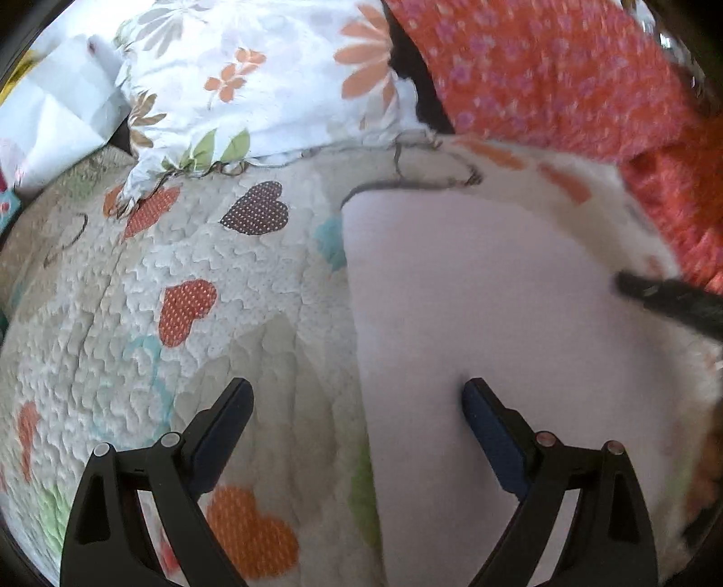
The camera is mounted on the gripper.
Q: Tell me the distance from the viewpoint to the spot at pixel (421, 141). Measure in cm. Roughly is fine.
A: 30 centimetres.
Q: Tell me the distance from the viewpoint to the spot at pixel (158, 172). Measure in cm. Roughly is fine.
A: 27 centimetres.
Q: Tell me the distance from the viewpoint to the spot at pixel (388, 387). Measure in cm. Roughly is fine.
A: 12 centimetres.
